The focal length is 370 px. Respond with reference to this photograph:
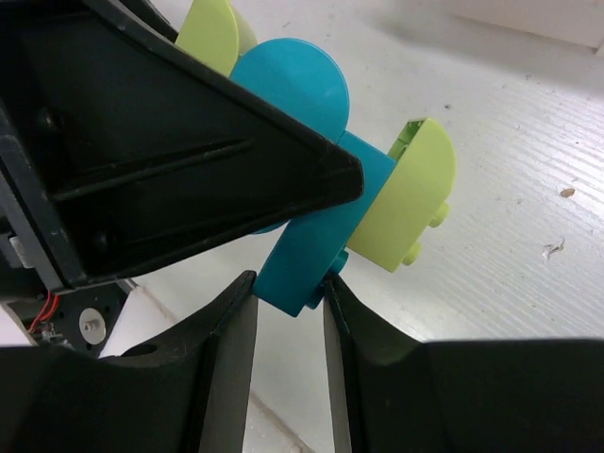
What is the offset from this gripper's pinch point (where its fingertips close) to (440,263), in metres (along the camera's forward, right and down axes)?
(0.049, 0.078, -0.001)

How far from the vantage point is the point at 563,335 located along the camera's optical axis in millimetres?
177

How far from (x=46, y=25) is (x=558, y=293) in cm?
21.5

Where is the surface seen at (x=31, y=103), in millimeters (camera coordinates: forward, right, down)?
(80, -59, -27)

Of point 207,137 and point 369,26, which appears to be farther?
point 369,26

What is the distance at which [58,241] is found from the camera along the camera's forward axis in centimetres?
8.5

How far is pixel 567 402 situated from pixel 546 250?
175 millimetres

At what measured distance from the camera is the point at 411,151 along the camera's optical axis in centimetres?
11.0

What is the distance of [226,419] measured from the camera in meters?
0.084

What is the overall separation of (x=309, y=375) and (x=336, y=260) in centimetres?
13.3

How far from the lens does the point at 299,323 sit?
0.762 ft

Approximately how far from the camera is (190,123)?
0.299 feet

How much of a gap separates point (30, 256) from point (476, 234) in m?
0.184

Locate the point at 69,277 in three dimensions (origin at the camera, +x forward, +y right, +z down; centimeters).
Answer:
(8.8, -5.6, 1.2)

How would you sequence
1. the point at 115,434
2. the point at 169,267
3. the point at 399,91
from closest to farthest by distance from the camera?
the point at 115,434 < the point at 399,91 < the point at 169,267

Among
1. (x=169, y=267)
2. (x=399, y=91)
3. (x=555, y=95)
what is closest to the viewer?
(x=555, y=95)

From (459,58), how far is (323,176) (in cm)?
13.5

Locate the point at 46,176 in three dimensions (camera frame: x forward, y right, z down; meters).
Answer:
(0.081, -0.056, -0.011)

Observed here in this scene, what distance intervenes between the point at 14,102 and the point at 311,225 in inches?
3.10

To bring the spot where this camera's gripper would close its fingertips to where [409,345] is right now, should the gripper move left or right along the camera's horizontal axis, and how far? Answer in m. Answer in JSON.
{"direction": "right", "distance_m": 0.026}

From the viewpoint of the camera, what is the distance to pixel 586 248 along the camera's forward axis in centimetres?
17.2

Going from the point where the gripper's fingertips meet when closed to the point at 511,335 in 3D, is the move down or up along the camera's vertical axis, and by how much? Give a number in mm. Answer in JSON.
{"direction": "down", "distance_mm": 34}

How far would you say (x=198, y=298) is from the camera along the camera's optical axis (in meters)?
0.263

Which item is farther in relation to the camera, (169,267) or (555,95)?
(169,267)

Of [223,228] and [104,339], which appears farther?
[104,339]

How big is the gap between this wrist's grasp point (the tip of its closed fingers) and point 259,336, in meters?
0.111

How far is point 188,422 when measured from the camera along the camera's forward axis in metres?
0.061
